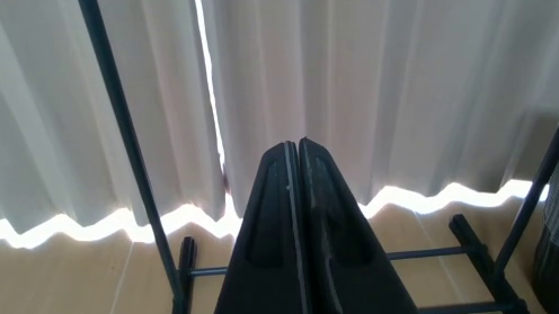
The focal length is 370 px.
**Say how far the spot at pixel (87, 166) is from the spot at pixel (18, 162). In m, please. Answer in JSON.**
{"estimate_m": 0.179}

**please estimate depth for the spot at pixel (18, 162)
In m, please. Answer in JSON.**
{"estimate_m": 0.950}

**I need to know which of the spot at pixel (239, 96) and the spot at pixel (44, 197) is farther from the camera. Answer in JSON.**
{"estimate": "spot at pixel (44, 197)"}

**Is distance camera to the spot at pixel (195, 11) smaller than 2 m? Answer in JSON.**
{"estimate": true}

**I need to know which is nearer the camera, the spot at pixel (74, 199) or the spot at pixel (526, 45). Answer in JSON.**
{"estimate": "spot at pixel (526, 45)"}

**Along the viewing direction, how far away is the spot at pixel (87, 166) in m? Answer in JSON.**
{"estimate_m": 0.967}

